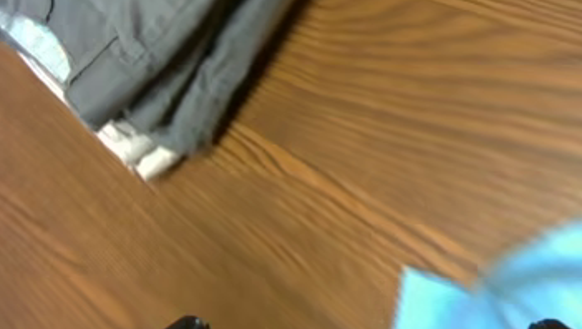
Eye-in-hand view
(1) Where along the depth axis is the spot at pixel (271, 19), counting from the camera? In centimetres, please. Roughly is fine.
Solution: About 35cm.
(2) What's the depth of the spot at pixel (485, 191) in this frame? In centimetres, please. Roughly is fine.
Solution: That's 27cm.
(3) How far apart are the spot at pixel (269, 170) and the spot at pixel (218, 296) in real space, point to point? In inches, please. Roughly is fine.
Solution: They're about 4in apart.
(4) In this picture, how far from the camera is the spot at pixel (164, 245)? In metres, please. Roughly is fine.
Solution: Estimated at 0.41m.
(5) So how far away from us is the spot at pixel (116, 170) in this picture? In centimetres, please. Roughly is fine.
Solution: 46cm or so.
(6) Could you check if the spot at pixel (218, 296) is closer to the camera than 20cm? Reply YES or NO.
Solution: NO
